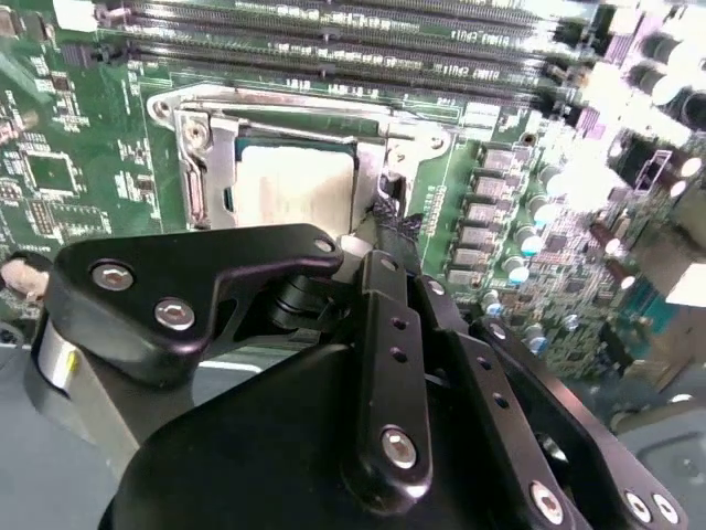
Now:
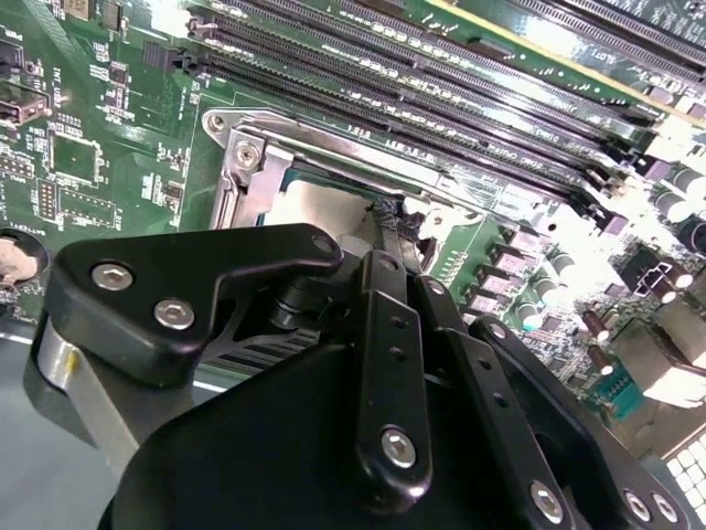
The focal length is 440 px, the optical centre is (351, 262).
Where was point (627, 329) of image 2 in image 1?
[644, 235]
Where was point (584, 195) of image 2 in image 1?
[549, 95]
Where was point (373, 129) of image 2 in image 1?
[311, 77]
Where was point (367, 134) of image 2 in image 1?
[307, 83]
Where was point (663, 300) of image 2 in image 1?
[673, 194]
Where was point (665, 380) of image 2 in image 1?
[688, 280]
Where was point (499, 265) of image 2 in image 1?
[479, 191]
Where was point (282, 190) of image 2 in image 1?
[238, 160]
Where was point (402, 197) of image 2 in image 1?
[356, 143]
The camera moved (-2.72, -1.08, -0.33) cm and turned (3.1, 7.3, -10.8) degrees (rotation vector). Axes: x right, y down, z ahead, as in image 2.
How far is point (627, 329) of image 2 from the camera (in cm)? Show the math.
Same point in image 1: (644, 235)
Lens distortion: small
Corrected for the turn = (644, 235) rotated by (-3.1, -7.3, 10.8) degrees = (567, 306)
Disparity in x = 567 - 627 = -60 px
Pixels from centre = 567 - 351 = 216 px
Depth = (focal length * move right - pixels from centre * move ahead) / disparity = (440 * (-2.72) - 216 * (-0.33)) / (-60) = (-1196.8 - (-71.28)) / (-60) = -1125.52 / (-60) = 18.8 cm
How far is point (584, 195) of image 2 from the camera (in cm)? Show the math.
Same point in image 1: (549, 95)
Lens distortion: small
Corrected for the turn = (549, 95) rotated by (-3.1, -7.3, 10.8) degrees = (506, 161)
Disparity in x = 506 - 584 = -78 px
Pixels from centre = 506 - 351 = 155 px
Depth = (focal length * move right - pixels from centre * move ahead) / disparity = (440 * (-2.72) - 155 * (-0.33)) / (-78) = (-1196.8 - (-51.15)) / (-78) = -1145.65 / (-78) = 14.7 cm
